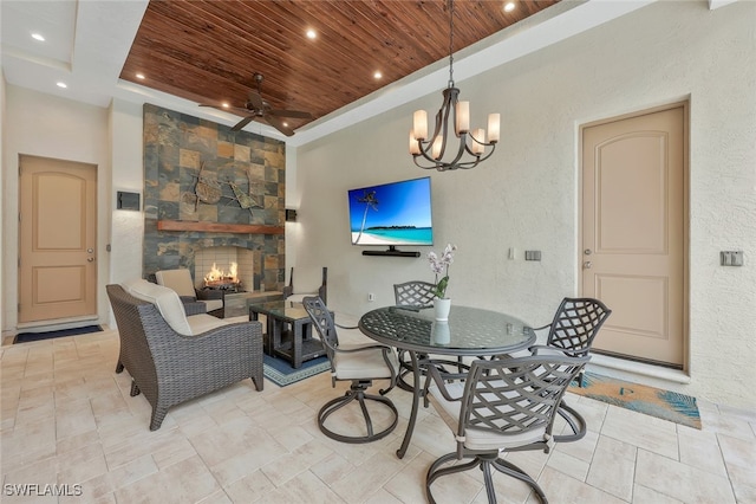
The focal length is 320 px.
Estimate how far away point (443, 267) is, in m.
2.148
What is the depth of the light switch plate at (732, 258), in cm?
229.9
